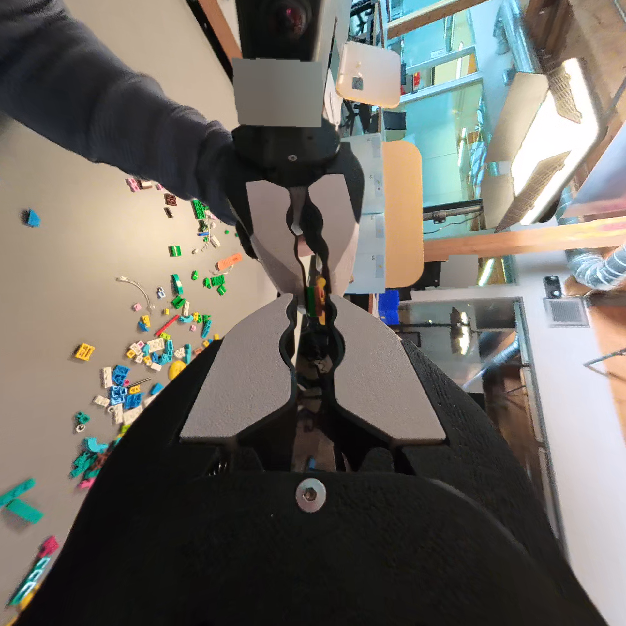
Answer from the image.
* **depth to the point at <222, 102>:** 0.534 m
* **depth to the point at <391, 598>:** 0.038 m
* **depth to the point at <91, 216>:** 0.313 m
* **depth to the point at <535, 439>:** 3.136 m
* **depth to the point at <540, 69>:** 3.850 m
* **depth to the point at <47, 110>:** 0.204 m
